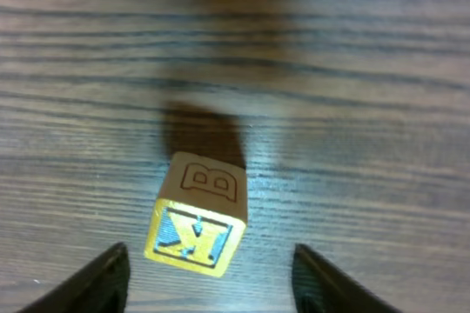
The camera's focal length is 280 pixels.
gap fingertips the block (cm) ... 1.6
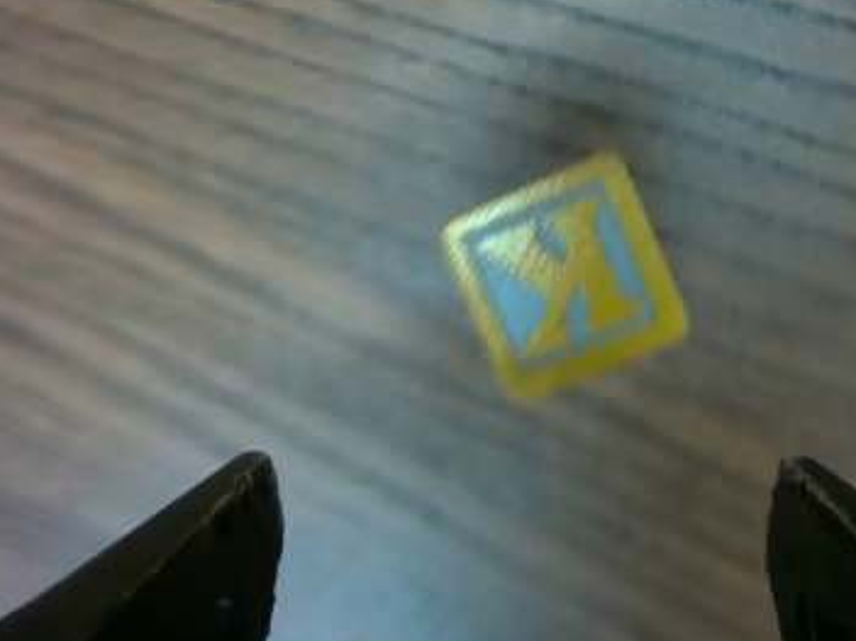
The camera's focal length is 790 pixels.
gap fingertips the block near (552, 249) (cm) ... 5.7
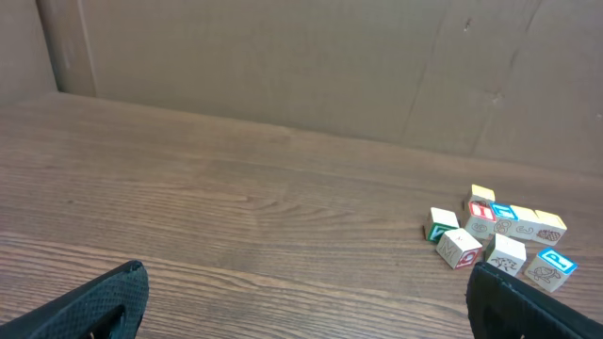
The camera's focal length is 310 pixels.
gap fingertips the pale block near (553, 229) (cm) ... 43.8
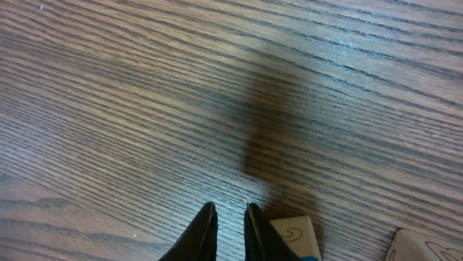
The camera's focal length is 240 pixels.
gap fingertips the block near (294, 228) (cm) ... 3.3
